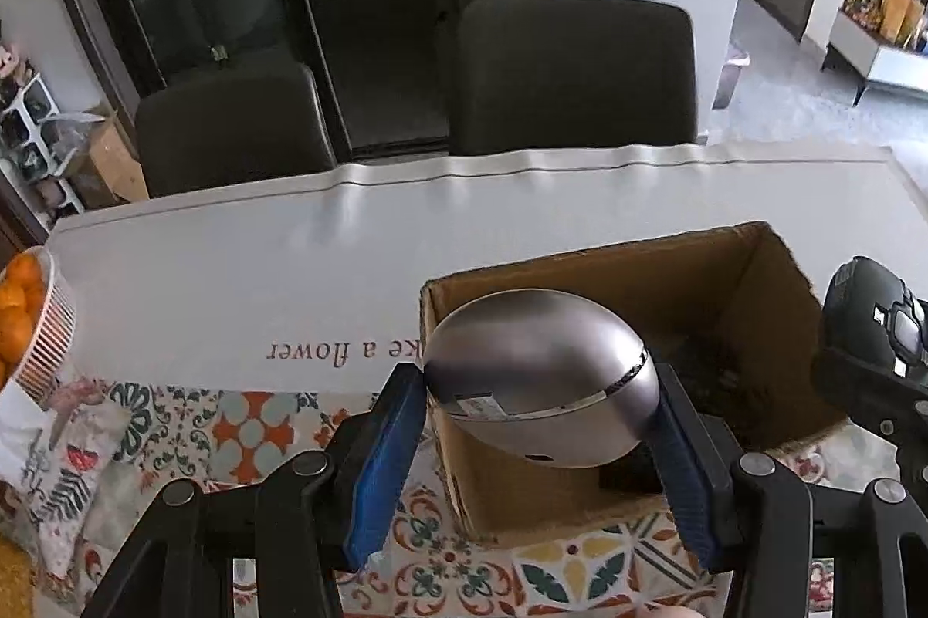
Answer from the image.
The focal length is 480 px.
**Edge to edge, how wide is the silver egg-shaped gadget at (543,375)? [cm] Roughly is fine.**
Something like 5 centimeters.

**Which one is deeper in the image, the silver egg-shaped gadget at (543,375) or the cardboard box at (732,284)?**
My answer is the cardboard box.

